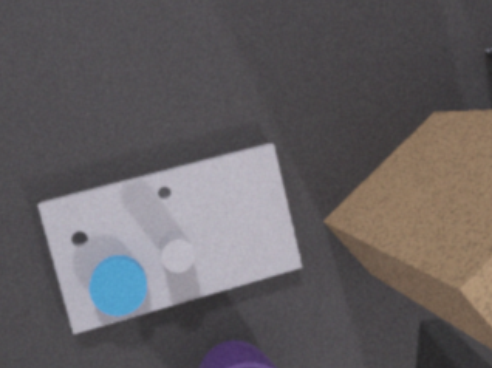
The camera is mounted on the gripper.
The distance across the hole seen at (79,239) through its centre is 9 millimetres.
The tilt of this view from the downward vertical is 15 deg.
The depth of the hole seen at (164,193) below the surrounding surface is 5 millimetres.
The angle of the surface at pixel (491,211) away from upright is 0 deg.
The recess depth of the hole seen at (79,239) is 9 millimetres.
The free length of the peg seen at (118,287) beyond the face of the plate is 10 millimetres.
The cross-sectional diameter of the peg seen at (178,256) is 18 millimetres.
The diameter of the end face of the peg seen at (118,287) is 32 millimetres.
